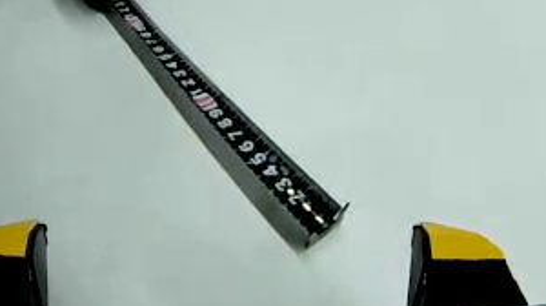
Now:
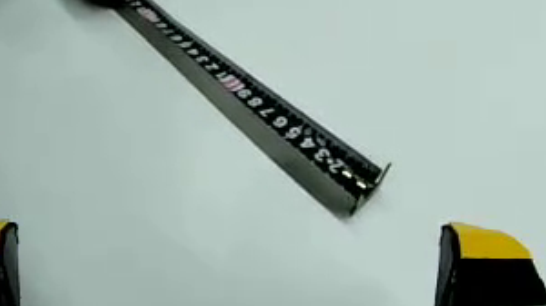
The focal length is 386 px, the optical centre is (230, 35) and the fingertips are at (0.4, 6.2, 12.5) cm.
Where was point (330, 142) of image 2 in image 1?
[293, 173]
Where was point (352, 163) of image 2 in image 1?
[312, 196]
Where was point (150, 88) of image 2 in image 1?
[129, 96]
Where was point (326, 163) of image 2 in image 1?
[286, 193]
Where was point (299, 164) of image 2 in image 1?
[259, 192]
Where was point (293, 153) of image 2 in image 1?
[254, 181]
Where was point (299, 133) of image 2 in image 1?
[264, 160]
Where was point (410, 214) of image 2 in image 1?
[366, 249]
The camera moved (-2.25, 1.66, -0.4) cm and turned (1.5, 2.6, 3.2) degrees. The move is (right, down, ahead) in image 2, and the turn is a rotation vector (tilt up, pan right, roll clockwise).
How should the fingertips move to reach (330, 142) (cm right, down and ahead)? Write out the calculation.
In image 1: (293, 173)
Lens distortion: small
Without the rotation = (293, 173) rotated by (-1.5, -2.6, -3.2) degrees = (284, 180)
Disparity in x = 284 - 330 = -46 px
Pixels from centre = 284 - 230 = 54 px
Depth = (focal length * move right - pixels from centre * move ahead) / disparity = (386 * (-2.25) - 54 * (-0.4)) / (-46) = (-868.5 - (-21.6)) / (-46) = -846.9 / (-46) = 18.4 cm
Right of the camera ≈ 5.0 cm
Down from the camera ≈ 5.4 cm
From the fingertips = (right, down, depth) - fingertips = (5.0, 5.4, 18.4) - (0.4, 6.2, 12.5) = (4.6, -0.8, 5.9) cm
If I closed now, would that point be between the fingertips? no
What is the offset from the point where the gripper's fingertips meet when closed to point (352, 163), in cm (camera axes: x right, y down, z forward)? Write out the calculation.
In image 1: (312, 196)
Lens distortion: significant, but it mostly cancels in the depth
Without the rotation = (312, 196) rotated by (-1.5, -2.6, -3.2) degrees = (304, 202)
Disparity in x = 304 - 352 = -48 px
Pixels from centre = 304 - 230 = 74 px
Depth = (focal length * move right - pixels from centre * move ahead) / disparity = (386 * (-2.25) - 74 * (-0.4)) / (-48) = (-868.5 - (-29.6)) / (-48) = -838.9 / (-48) = 17.5 cm
Right of the camera ≈ 6.0 cm
Down from the camera ≈ 6.3 cm
From the fingertips = (right, down, depth) - fingertips = (6.0, 6.3, 17.5) - (0.4, 6.2, 12.5) = (5.6, 0.1, 5.0) cm
If I closed now, would that point be between the fingertips? no
